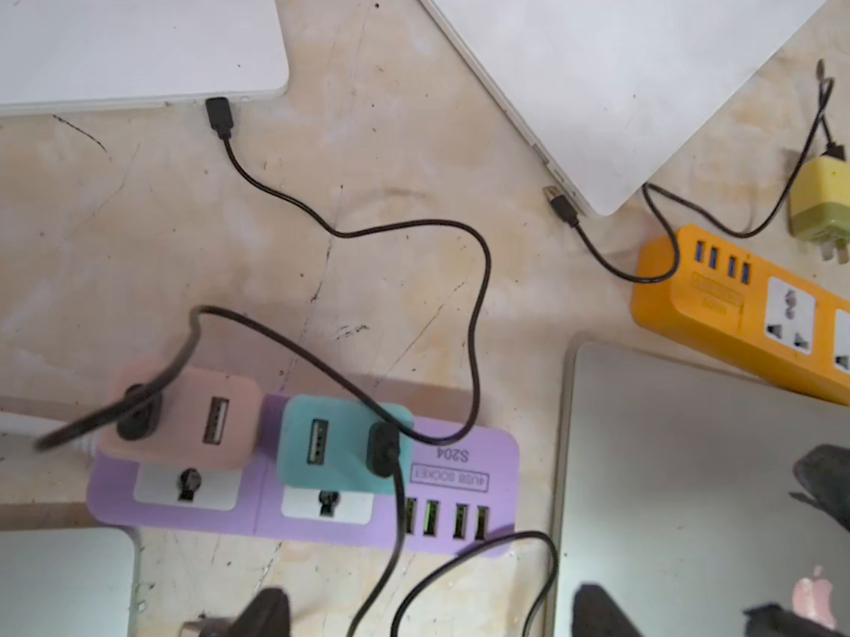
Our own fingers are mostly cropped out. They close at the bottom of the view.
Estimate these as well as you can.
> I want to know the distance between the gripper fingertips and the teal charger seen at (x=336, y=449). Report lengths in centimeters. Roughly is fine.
6 cm
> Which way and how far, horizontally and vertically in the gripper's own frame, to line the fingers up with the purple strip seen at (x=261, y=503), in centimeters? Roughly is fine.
left: 6 cm; down: 5 cm
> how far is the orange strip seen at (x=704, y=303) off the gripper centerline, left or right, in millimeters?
right: 144 mm
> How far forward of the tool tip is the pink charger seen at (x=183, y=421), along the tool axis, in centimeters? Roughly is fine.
5 cm
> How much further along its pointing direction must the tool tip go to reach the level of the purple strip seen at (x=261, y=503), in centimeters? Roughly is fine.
7 cm
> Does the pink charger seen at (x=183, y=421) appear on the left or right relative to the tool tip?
left
